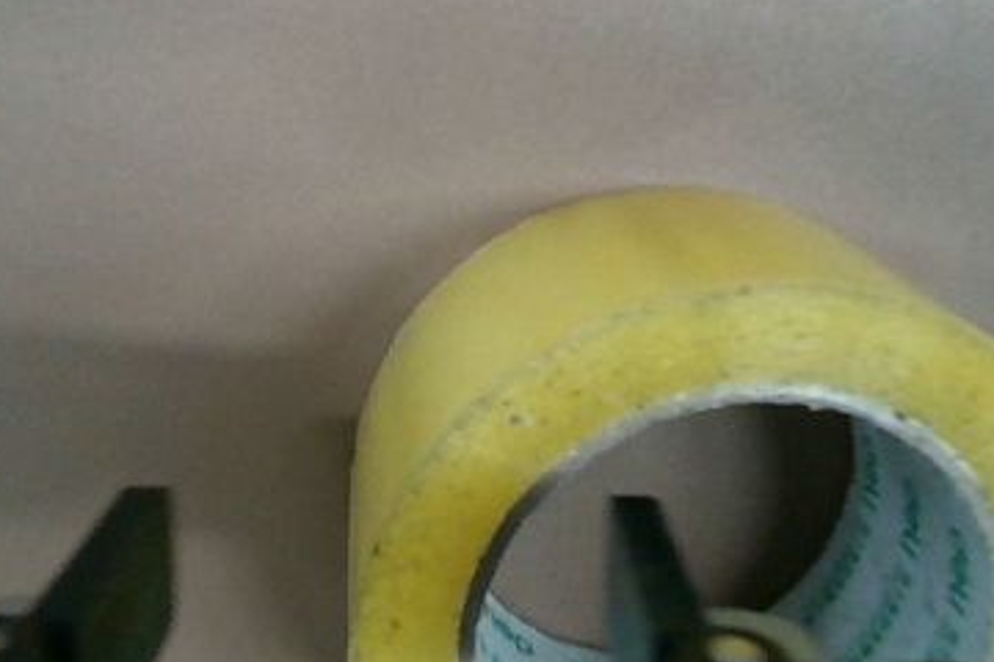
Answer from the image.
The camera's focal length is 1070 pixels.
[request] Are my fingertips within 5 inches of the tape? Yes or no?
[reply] Yes.
